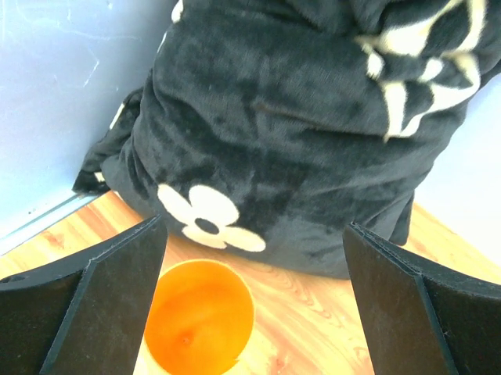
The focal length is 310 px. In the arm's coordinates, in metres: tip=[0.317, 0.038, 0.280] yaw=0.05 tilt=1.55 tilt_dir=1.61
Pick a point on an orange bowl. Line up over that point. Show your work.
Orange bowl: at (200, 319)
Spot straight below the gripper: (204, 308)
Error right in the picture ≈ -0.001 m
Error up in the picture ≈ -0.008 m
Picture right, in the arm's axes = (cos(yaw), sin(yaw)) = (cos(0.05), sin(0.05)) = (0.999, 0.050)
Picture up, in the arm's axes = (-sin(yaw), cos(yaw)) = (-0.050, 0.999)
Move = error right * picture right + error up * picture up = -0.001 * (0.999, 0.050) + (-0.008) * (-0.050, 0.999) = (-0.001, -0.008) m
Goal = tip + move = (0.317, 0.038) + (-0.001, -0.008) = (0.316, 0.030) m
Length of the move = sqrt((-0.001)^2 + (-0.008)^2) = 0.008 m
Lined up to begin with (within 0.02 m)? 0.008 < 0.02, so yes
